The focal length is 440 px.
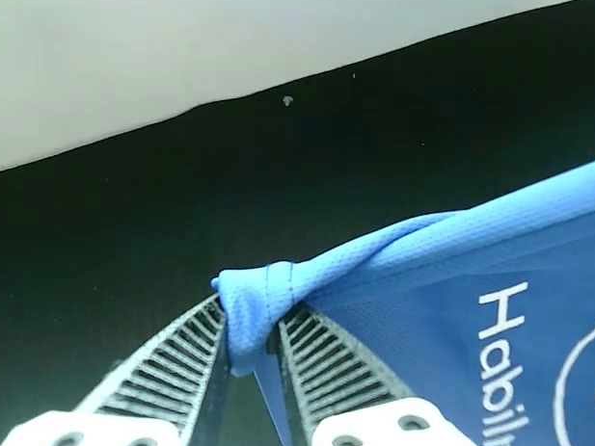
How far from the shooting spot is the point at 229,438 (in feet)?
0.949

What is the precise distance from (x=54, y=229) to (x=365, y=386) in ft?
1.260

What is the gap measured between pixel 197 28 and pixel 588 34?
1.138 ft

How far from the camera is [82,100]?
44.3 centimetres

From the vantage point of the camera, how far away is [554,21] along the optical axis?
1.198ft

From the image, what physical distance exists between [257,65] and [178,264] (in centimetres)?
20.7

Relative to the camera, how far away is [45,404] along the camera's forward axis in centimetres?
32.2

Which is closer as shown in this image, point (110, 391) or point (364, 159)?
point (110, 391)

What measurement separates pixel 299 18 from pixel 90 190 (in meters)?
0.257

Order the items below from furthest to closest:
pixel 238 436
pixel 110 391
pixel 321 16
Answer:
pixel 321 16 > pixel 238 436 > pixel 110 391

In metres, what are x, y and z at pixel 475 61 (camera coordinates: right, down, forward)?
(0.148, -0.134, 0.366)

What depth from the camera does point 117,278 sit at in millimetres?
356

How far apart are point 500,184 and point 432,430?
276 millimetres

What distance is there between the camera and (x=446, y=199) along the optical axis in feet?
1.044

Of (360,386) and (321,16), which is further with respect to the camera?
(321,16)

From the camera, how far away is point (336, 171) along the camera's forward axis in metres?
0.351

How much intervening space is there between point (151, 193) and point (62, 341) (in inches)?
5.45

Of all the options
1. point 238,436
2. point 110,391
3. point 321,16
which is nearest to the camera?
point 110,391

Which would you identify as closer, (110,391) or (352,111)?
(110,391)

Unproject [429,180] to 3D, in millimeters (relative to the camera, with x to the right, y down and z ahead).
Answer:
(98, -32, 328)

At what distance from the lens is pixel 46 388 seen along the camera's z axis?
1.075 feet

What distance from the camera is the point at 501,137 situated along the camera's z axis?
1.084 feet

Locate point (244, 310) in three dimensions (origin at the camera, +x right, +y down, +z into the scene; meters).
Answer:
(-0.014, 0.023, 0.117)
